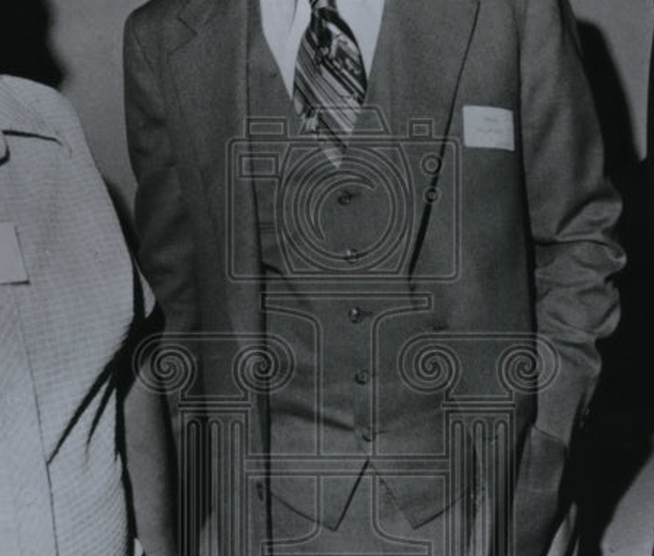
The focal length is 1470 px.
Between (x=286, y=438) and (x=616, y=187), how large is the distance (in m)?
0.67

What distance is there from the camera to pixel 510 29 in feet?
7.02

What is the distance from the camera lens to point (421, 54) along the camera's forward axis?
214cm

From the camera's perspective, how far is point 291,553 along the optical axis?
2241 millimetres

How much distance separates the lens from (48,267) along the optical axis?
7.18 feet

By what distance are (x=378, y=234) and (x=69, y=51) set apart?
1.86ft

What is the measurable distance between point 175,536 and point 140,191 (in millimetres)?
540

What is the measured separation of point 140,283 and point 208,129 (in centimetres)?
27

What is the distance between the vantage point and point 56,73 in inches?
90.5

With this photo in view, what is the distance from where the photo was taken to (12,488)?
7.01ft

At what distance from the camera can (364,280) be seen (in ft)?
7.12

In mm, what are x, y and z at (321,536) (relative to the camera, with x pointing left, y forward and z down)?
(8, 2229, 390)

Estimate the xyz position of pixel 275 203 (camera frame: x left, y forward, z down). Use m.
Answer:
(0.08, 2.18, -0.11)

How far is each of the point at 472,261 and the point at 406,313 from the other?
0.41ft

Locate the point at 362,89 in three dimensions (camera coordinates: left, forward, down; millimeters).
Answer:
(-53, 2171, -278)

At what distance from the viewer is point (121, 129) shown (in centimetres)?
232

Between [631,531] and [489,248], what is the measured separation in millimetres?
612

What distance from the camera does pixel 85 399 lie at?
7.20ft
